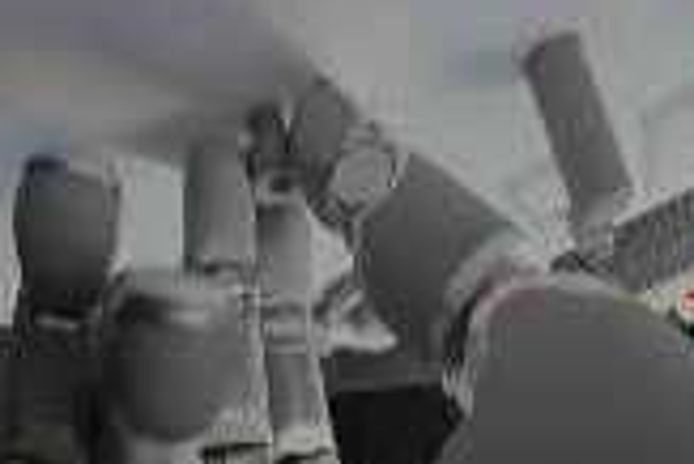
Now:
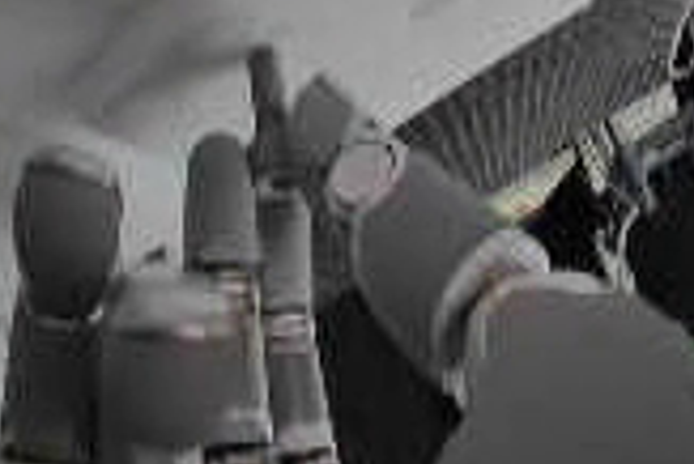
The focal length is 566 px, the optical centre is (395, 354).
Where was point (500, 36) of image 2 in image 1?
out of view
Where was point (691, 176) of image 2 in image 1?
out of view
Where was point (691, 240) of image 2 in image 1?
out of view
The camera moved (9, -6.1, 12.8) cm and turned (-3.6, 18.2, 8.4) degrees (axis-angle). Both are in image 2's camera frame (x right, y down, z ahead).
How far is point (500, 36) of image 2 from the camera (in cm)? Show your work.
In image 1: out of view, so can't triangulate
Depth by eye ~ 21.8 cm
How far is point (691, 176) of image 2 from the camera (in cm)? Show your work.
In image 1: out of view, so can't triangulate
Depth by eye ~ 109.1 cm
